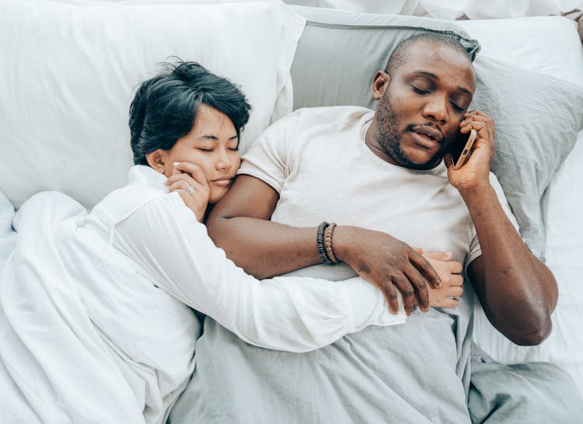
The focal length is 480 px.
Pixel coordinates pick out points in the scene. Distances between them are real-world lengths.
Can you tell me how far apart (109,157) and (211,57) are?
426 mm

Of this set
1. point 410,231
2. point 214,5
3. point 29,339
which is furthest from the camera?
point 214,5

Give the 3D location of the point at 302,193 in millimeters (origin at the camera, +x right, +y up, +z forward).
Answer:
(31, 50, 1296)

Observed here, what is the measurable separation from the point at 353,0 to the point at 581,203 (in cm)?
110

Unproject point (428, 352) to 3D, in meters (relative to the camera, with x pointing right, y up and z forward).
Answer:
(0.31, -0.32, 1.08)

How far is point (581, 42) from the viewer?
169cm

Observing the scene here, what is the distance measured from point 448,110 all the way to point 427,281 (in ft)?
1.58

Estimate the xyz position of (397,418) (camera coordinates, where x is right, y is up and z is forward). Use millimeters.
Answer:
(222, -434, 996)

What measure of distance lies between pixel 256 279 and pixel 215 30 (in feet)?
2.54

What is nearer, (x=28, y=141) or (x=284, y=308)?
(x=284, y=308)

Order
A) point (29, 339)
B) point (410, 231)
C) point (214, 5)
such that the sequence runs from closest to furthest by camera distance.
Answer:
1. point (29, 339)
2. point (410, 231)
3. point (214, 5)

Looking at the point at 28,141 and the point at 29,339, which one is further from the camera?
the point at 28,141

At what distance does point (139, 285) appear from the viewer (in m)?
1.05

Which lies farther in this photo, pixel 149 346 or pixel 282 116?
pixel 282 116

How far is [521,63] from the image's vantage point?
156 centimetres

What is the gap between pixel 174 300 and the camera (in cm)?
111

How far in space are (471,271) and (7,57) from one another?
1.45 meters

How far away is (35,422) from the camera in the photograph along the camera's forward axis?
905 mm

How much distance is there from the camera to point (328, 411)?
1001 mm

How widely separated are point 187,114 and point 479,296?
35.3 inches

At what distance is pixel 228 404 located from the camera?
1006 millimetres

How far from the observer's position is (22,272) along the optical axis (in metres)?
1.04

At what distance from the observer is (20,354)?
38.6 inches
